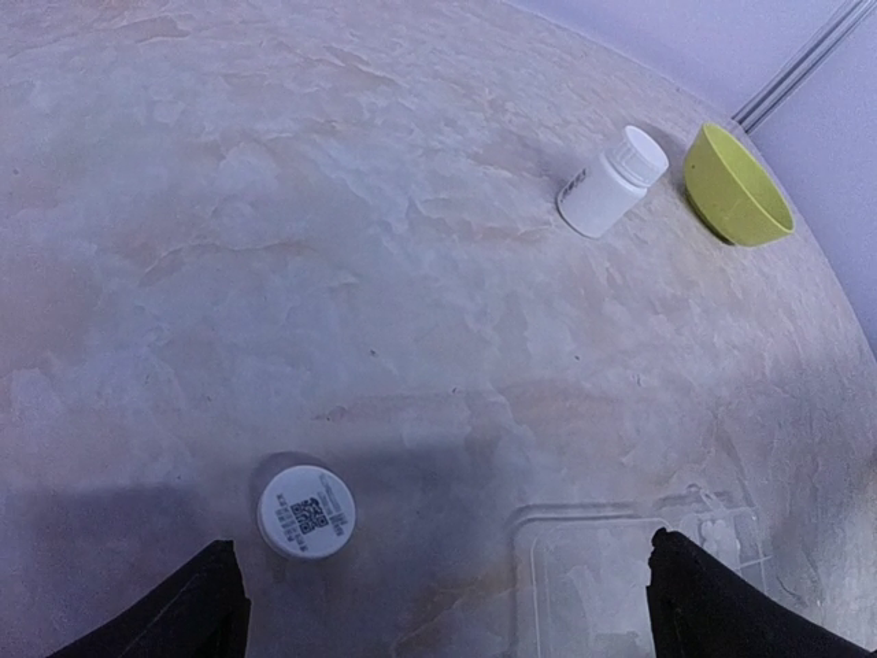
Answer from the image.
With the small white cap @ (x=637, y=158) as reference, answer right or left: where is the round white bottle cap @ (x=306, y=514) in the image?
left
To reach the small white cap @ (x=637, y=158), which is stationary, would the round white bottle cap @ (x=306, y=514) move closer to the camera or farther from the camera?
farther
Image-space vertical direction needed to move the round white bottle cap @ (x=306, y=514) onto the small white cap @ (x=637, y=158): up or down?
up
